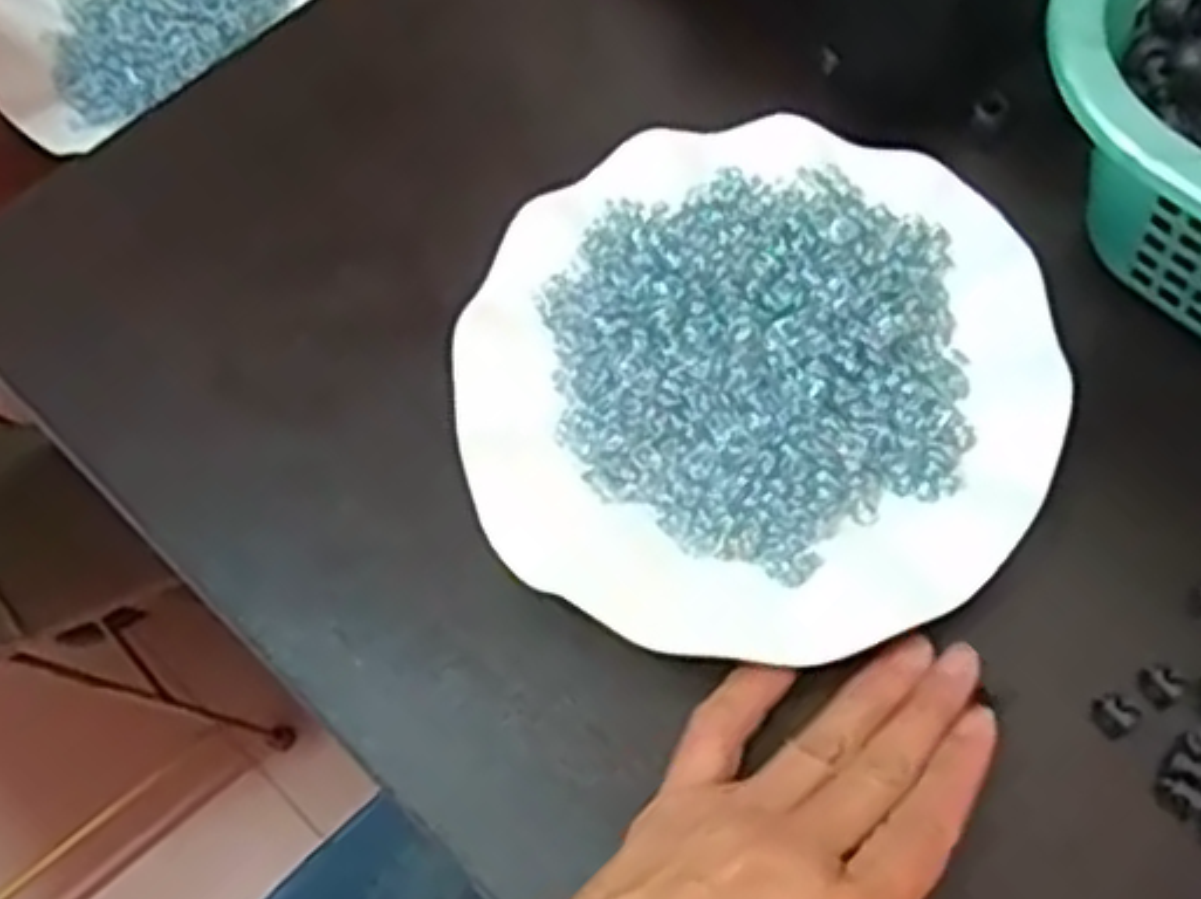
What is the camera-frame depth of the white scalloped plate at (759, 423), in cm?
41.1
